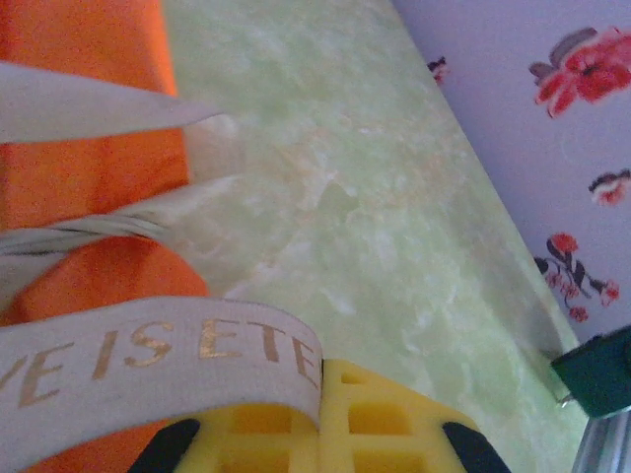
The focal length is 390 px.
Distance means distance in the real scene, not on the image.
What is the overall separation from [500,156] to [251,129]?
39.2cm

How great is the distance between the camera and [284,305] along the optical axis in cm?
21.7

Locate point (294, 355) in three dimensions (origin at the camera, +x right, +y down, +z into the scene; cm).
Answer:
(-0.4, 2.1, 6.8)

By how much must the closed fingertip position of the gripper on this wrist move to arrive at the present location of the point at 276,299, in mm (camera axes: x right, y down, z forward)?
(-23, 5, 120)

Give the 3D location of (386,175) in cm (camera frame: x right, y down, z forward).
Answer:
(6.2, -5.2, 33.6)

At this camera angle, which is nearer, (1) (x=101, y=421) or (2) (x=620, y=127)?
(1) (x=101, y=421)

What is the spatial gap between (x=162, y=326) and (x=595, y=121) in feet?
1.745

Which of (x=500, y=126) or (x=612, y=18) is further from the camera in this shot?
(x=500, y=126)

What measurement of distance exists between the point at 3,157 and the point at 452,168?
39.5 cm

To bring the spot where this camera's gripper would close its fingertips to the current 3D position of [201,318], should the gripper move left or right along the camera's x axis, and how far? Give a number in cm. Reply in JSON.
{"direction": "left", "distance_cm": 2.0}

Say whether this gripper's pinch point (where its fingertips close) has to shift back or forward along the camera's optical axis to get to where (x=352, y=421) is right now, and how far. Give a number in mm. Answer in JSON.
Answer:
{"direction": "back", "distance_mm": 25}

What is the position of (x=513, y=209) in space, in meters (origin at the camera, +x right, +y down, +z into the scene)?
(0.267, -0.036, 0.521)

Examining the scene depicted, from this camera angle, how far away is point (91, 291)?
0.379 feet

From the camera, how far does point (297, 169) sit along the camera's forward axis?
0.268m

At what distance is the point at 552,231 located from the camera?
0.494 meters

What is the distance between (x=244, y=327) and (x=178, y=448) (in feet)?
0.066

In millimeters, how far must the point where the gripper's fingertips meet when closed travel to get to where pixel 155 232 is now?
81

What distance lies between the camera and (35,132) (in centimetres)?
12.1

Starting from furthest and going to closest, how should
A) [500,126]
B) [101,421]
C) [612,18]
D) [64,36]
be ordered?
1. [500,126]
2. [612,18]
3. [64,36]
4. [101,421]

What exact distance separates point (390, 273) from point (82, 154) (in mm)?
213

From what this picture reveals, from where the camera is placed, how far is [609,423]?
0.417 meters

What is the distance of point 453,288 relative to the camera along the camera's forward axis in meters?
0.330

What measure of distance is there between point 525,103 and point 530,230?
0.162m

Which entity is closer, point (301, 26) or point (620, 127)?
point (301, 26)

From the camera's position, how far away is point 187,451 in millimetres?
57

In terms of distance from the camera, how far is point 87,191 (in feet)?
0.422

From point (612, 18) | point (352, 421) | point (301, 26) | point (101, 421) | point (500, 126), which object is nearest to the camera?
point (101, 421)
